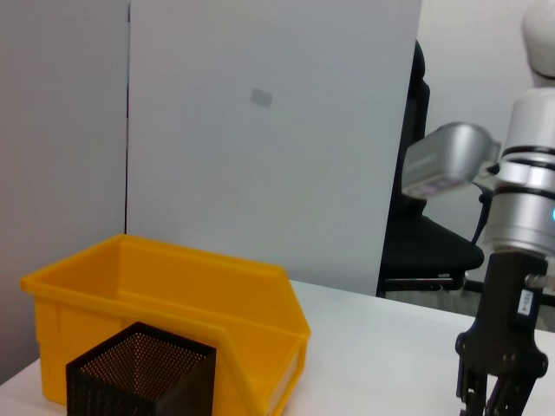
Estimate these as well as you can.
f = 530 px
Give the depth of the point at <452, 103> relative to the camera. I need it in inches.
=> The distance between the camera and the point at <452, 103> comes out to 96.6in.
Give the depth of the point at <248, 36> relative to the camera. I need it in inches.
=> The distance between the camera and the point at <248, 36> comes out to 29.7in.
Give the depth of the point at <115, 162> relative to the camera. I need it in inches.
=> The distance between the camera and the point at <115, 162> comes out to 31.0in.
Give the depth of the point at <456, 206> relative to the camera. I need it in inches.
=> The distance between the camera and the point at <456, 206> comes out to 102.4in.
